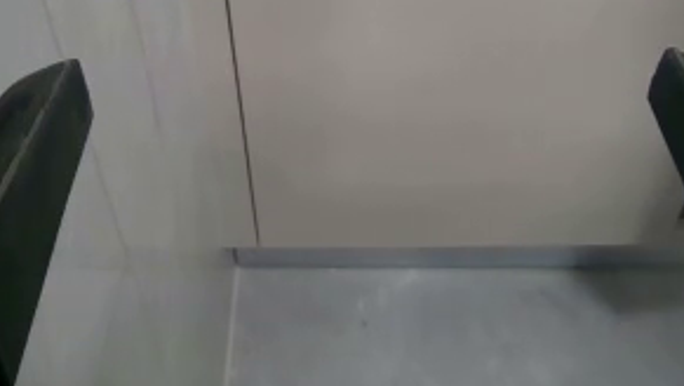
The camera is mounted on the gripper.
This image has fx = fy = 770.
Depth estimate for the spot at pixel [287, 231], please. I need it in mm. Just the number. 727
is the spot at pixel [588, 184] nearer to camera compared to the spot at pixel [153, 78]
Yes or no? No.
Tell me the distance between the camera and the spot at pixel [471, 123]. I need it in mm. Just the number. 623
